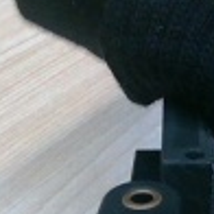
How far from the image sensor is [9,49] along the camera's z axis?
0.889ft

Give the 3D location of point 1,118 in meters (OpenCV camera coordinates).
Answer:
(-0.050, 0.006, 0.240)

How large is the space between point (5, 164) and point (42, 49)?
0.244 feet

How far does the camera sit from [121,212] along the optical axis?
71 mm

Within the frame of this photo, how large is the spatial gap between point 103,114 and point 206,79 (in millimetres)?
143

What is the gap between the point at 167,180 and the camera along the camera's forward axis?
8.0cm

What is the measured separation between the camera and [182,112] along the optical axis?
96mm

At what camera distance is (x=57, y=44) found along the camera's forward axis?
269 mm

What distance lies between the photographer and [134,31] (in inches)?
3.86

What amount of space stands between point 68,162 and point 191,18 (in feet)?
0.444

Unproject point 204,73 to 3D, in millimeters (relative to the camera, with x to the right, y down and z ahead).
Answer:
(19, -7, 92)

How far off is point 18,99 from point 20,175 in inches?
1.79

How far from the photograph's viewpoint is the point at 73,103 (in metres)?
0.240

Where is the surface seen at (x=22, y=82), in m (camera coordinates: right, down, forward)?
(-0.042, -0.013, 0.254)

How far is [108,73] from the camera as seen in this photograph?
250 millimetres

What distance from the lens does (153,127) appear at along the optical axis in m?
0.225

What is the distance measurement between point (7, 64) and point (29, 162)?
6.6cm
